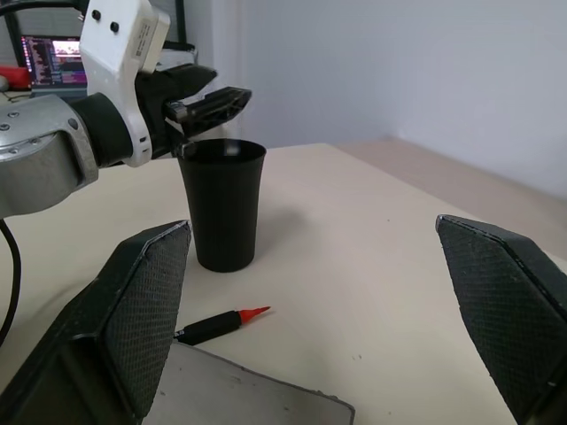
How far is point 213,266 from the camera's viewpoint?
13.07 inches

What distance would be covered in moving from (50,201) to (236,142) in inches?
6.61

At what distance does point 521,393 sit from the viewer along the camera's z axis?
0.066 meters

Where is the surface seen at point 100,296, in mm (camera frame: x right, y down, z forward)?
(-32, 15, 61)

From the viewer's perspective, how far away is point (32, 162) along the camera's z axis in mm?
182

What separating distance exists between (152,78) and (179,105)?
2.4cm

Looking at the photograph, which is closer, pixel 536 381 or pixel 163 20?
pixel 536 381

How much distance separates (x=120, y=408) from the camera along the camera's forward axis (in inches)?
2.51

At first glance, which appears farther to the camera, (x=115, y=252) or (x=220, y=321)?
(x=220, y=321)

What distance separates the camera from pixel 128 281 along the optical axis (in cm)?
6.5

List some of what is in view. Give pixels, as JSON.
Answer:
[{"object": "cup", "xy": [221, 204]}]

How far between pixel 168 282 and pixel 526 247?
7.9 centimetres

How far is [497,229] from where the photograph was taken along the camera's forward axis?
0.080m

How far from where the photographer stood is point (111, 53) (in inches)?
7.83

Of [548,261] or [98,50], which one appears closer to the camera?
[548,261]

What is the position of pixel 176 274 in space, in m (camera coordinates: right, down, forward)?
(-0.026, 0.016, 0.089)

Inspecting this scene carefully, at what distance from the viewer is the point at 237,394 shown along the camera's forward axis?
219mm
